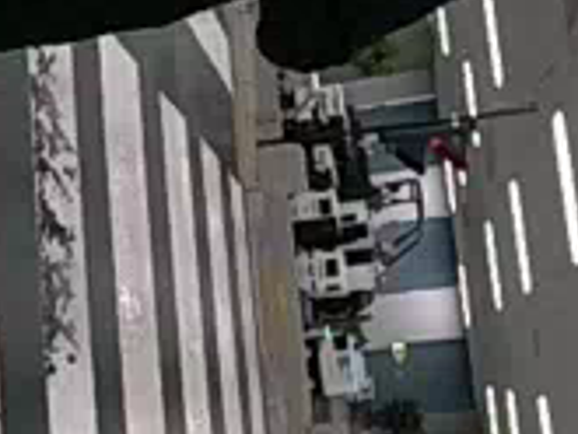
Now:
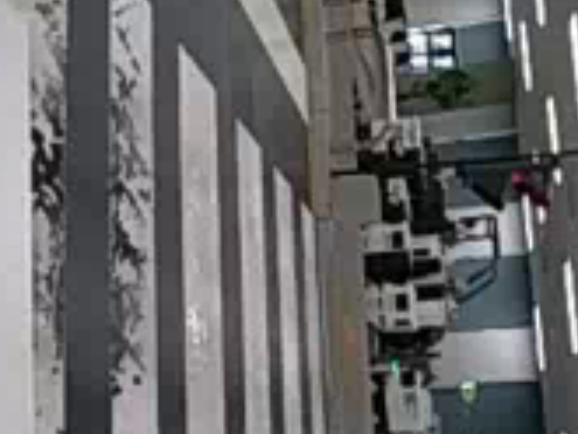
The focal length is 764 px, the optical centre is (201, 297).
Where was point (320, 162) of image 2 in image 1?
[246, 133]
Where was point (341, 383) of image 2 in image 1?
[276, 350]
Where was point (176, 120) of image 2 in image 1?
[99, 96]
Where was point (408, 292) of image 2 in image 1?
[337, 257]
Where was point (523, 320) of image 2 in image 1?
[448, 279]
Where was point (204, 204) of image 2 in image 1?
[131, 179]
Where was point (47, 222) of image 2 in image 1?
out of view
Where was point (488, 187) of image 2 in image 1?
[410, 152]
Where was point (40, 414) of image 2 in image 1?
out of view
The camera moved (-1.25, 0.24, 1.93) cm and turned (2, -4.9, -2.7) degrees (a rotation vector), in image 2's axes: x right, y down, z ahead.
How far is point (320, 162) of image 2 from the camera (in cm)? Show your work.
Same point in image 1: (246, 133)
Lens distortion: small
Without the rotation = (246, 133) rotated by (-2, 4.9, 2.7) degrees = (319, 163)
Parallax in x = 319 - 320 = -1 px, too small to triangulate
Estimated depth ≈ 672.5 cm
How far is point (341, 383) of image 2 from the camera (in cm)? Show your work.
Same point in image 1: (276, 350)
Lens distortion: small
Without the rotation = (276, 350) rotated by (-2, 4.9, 2.7) degrees = (340, 383)
Parallax in x = 340 - 341 = -1 px, too small to triangulate
Estimated depth ≈ 699.6 cm
